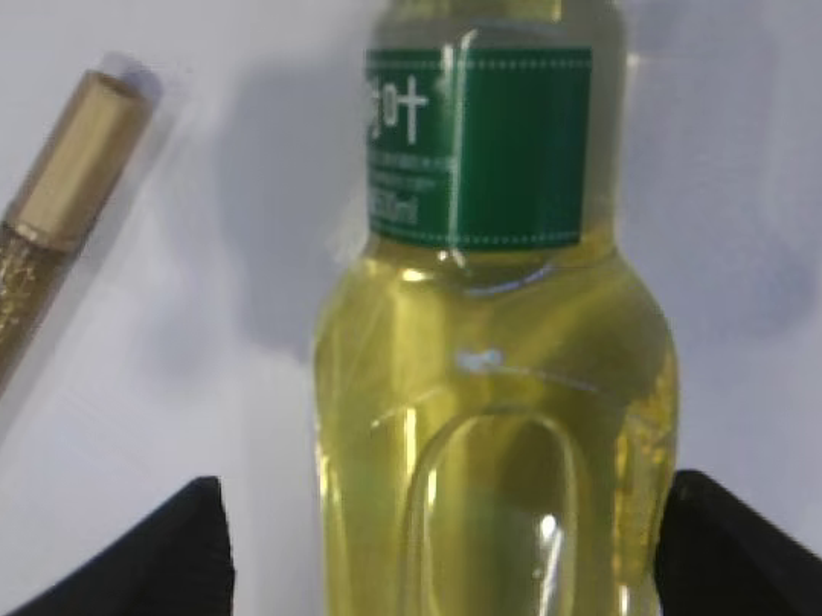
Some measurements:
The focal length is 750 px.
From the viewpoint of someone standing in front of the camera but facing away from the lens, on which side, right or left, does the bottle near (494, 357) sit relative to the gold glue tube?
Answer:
Right.
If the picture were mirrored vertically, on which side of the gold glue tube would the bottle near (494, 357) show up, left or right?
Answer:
Right.
